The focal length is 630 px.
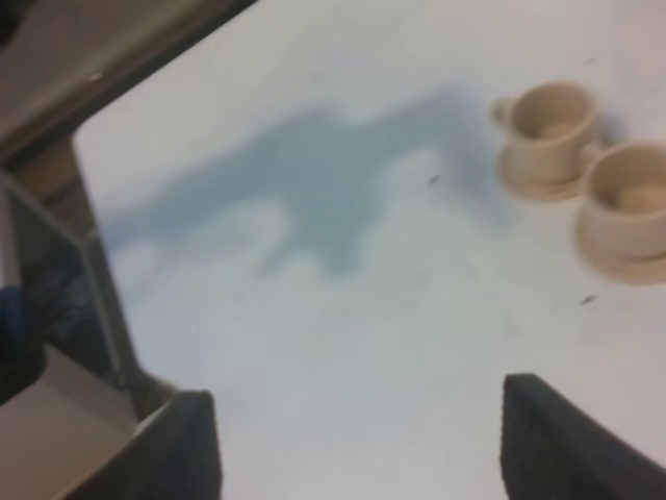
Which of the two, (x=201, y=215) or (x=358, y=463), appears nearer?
(x=358, y=463)

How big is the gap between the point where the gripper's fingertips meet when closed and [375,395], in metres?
0.239

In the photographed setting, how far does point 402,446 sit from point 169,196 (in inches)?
12.06

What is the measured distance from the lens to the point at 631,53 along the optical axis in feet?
1.442

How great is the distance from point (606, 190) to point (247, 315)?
0.235 m

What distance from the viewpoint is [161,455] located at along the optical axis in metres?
0.092

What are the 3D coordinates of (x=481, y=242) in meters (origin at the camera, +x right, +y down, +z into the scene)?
(0.091, -0.005, 0.394)

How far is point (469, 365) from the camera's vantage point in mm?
348

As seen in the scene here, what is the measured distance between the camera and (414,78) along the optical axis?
509mm

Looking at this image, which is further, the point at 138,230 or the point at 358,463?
the point at 138,230

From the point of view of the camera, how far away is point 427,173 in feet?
1.458

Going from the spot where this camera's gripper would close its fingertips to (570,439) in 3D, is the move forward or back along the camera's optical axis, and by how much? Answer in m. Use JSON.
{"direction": "back", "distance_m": 0.028}

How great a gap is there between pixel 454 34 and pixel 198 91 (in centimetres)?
24.7

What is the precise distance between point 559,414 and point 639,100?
0.373m

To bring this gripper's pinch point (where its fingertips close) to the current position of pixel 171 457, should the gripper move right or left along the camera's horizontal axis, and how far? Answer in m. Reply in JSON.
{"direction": "left", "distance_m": 0.026}

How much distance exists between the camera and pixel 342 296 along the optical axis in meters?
0.406

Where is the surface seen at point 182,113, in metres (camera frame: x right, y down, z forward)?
(-0.144, -0.130, 0.599)

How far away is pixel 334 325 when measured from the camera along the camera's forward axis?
39.4 centimetres

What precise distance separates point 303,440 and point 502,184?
0.204m

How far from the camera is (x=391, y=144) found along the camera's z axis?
0.475m

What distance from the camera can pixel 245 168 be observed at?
520mm

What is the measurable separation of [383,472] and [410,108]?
11.00 inches

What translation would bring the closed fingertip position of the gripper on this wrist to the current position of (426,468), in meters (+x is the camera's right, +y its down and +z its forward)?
(0.042, 0.078, 0.195)

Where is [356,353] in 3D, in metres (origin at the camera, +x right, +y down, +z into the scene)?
(0.013, 0.061, 0.376)

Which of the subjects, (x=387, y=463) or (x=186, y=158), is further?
(x=186, y=158)
